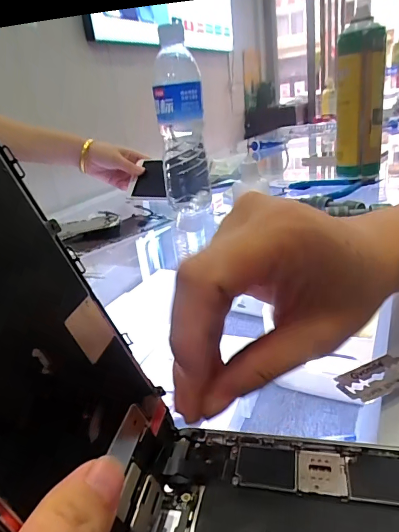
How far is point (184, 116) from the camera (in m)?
0.472
